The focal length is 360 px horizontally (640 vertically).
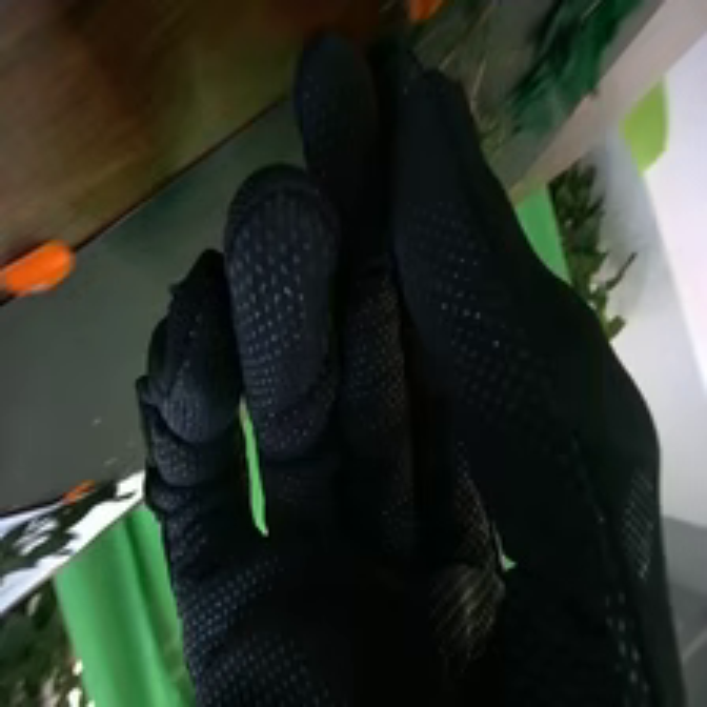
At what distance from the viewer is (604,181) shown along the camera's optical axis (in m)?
2.514

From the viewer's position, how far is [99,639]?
4.049 ft

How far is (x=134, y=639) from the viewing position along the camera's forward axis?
1259 millimetres

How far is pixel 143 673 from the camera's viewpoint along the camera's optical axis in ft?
4.112

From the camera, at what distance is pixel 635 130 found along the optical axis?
7.788 feet

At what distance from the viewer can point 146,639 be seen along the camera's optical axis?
1.266 metres

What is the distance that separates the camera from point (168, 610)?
4.214 ft

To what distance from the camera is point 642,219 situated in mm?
2410

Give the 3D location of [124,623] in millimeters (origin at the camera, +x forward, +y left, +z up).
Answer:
(1258, 827, -546)

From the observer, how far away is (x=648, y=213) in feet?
7.824

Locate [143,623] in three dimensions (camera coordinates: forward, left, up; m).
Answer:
(1.269, 0.766, -0.551)

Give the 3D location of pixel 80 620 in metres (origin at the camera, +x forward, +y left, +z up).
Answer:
(1.225, 0.959, -0.526)
